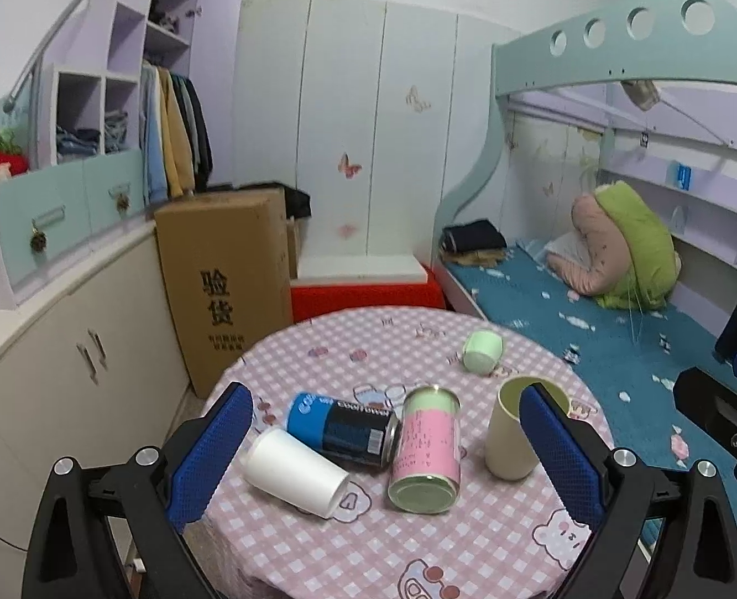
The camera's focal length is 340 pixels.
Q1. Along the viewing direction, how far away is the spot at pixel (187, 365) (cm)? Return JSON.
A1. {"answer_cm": 128.6}

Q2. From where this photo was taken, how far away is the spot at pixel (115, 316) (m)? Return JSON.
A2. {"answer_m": 0.806}

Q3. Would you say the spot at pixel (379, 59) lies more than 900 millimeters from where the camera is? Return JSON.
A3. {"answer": true}

